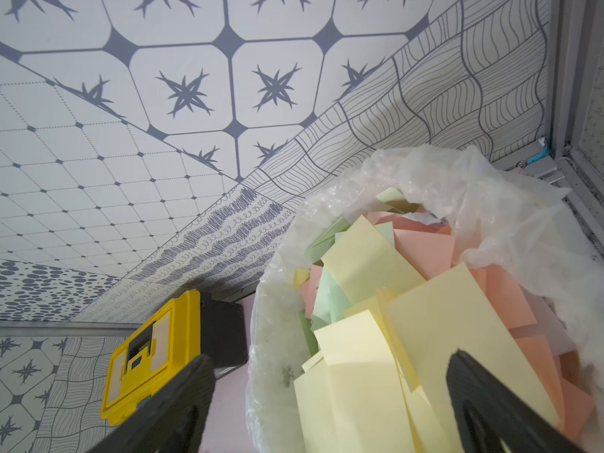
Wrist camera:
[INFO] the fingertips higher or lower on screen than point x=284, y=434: higher
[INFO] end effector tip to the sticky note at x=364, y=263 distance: 110 mm
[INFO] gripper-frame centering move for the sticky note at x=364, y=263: 28 mm to the right and 29 mm down
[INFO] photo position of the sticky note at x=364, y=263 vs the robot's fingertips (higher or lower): higher
